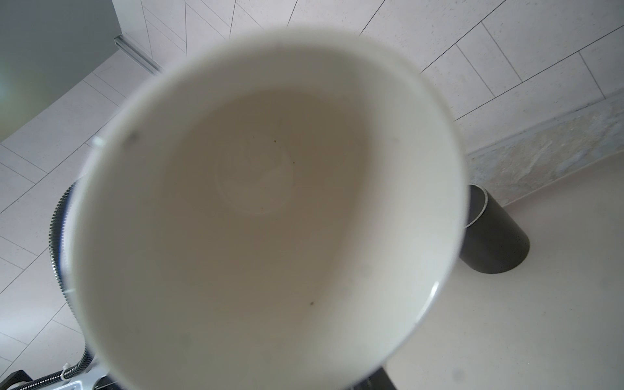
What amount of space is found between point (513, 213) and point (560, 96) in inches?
8.19

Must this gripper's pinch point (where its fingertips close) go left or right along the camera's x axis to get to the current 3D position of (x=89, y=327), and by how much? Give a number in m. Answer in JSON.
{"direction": "left", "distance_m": 0.051}

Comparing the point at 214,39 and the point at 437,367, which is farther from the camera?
the point at 214,39

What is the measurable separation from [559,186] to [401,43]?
0.324m

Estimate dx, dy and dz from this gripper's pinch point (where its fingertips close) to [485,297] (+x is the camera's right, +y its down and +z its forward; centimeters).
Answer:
(25.2, 5.9, 20.1)

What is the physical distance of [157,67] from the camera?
30.03 inches

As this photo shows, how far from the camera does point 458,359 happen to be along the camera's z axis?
0.923ft

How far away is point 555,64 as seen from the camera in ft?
1.095

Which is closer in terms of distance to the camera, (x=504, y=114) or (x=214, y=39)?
(x=504, y=114)

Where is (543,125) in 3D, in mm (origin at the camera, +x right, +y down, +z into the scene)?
(422, -139, 379)

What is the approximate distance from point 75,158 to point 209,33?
0.521 metres

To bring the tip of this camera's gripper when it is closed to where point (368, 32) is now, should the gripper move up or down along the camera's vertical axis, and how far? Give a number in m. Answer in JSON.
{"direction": "up", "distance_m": 0.367}

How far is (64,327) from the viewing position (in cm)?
57.1

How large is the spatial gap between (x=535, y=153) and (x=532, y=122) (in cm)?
8.9

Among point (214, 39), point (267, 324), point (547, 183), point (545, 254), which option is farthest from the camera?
point (214, 39)

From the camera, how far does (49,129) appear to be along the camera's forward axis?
2.094ft

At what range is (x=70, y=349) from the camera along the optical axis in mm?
566

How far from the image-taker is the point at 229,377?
65 millimetres

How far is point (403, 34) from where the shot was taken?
391 mm

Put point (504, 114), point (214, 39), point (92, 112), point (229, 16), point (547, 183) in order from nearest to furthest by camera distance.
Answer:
point (547, 183) → point (504, 114) → point (229, 16) → point (214, 39) → point (92, 112)

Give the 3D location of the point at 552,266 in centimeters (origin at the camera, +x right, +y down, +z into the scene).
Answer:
(29.8, 6.0, 25.8)

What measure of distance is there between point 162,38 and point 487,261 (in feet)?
3.100

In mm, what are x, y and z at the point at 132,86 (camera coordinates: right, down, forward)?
(-573, -397, 747)

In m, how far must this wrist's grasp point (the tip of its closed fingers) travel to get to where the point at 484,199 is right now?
0.292

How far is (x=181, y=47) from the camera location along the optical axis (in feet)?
2.149

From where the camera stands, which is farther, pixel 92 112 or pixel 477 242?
pixel 92 112
